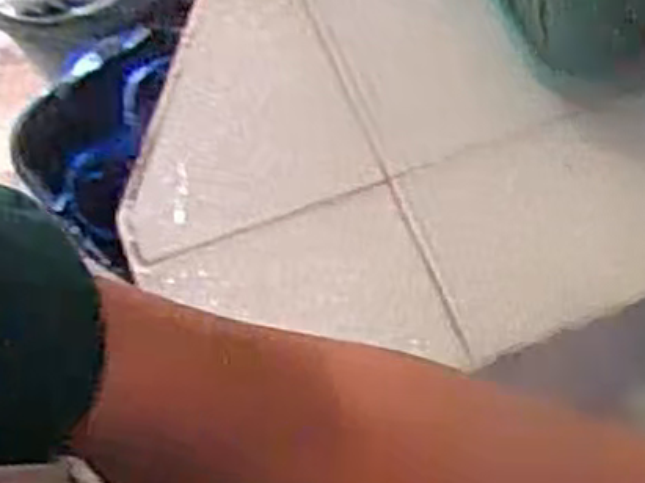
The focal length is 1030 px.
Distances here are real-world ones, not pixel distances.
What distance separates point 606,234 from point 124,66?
2.278 ft

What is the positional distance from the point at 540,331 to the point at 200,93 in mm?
343

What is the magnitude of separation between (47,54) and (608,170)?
1105mm

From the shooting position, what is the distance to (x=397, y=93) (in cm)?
87.7

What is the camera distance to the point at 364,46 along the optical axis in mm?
903

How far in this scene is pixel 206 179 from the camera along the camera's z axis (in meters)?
0.880

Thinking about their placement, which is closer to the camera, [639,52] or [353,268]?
[639,52]

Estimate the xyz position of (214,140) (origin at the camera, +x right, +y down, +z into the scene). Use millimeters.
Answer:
(-81, -81, 890)

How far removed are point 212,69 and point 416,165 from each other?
195mm

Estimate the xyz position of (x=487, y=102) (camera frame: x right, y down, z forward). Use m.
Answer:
(0.134, -0.114, 0.842)

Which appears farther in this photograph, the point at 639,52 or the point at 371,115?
the point at 371,115

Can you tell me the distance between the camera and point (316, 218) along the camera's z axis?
0.854m

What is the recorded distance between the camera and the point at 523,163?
2.671 ft

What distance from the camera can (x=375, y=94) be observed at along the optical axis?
882 millimetres

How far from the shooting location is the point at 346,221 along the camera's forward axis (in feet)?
2.789

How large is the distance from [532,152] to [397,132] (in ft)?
0.375

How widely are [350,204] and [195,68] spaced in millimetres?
182

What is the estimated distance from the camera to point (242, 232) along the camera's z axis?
864 mm

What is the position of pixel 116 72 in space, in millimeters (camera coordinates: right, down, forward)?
(-220, -189, 1285)

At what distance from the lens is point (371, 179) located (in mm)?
852
